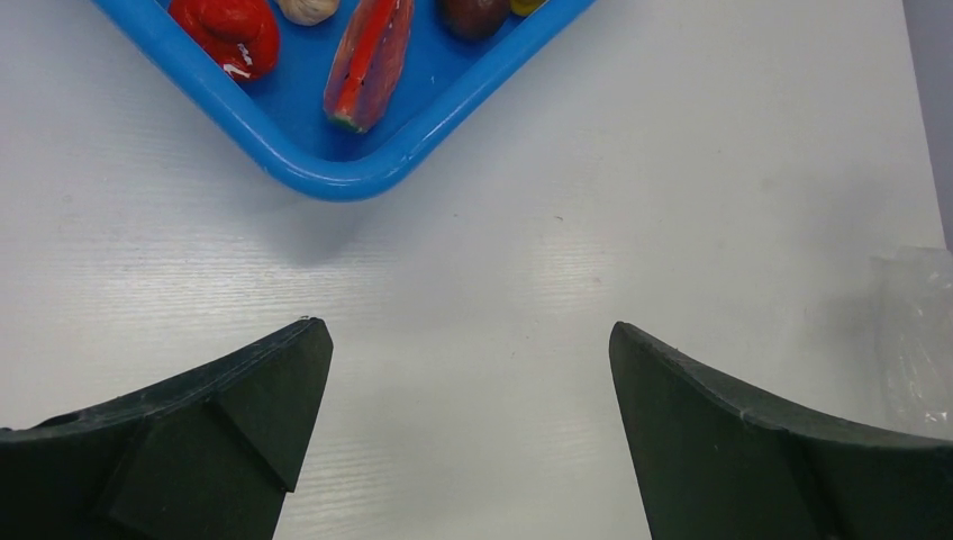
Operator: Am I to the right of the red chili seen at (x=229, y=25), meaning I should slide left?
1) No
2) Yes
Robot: 2
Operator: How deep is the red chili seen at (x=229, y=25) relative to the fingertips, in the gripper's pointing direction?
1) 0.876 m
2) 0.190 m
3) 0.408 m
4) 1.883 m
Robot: 2
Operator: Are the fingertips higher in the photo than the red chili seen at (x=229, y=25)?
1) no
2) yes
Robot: 1
